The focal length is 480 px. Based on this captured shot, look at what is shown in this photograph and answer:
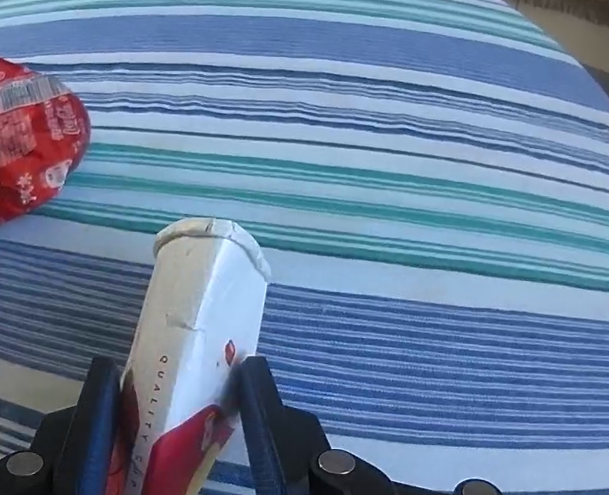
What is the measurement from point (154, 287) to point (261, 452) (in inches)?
1.84

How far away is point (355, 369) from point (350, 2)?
0.806ft

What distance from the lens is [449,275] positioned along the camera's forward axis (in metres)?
0.172

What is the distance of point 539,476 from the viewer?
131 millimetres

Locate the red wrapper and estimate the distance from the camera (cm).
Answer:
[23,147], 16.8 cm

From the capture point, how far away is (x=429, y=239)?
0.181 metres

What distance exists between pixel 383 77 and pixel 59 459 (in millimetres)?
228

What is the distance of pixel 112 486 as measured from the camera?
0.309 feet

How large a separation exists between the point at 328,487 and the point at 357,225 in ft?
0.393

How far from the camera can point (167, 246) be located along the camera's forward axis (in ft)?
0.369

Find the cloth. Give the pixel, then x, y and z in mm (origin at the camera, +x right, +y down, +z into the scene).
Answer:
(414, 123), at (54, -57, 220)

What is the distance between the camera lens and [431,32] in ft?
0.902

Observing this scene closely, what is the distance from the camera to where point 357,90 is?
0.762ft

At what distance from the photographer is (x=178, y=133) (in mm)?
210

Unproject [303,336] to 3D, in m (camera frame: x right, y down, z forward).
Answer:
(0.000, 0.029, 0.155)

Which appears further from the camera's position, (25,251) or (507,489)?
(25,251)

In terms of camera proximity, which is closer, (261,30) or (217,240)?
(217,240)

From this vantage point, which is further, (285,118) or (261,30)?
(261,30)

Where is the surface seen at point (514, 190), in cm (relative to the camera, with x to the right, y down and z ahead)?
(9.5, -2.4, 20.0)

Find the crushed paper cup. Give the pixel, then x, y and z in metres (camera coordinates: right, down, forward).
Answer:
(195, 350), at (-0.023, 0.022, 0.101)
